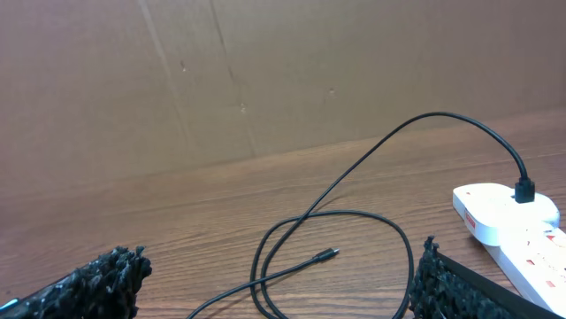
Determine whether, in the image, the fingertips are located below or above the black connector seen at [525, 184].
below
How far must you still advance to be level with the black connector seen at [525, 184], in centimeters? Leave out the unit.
15.4
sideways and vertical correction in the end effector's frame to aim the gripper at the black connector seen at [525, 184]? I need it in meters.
right by 0.221, down by 0.057
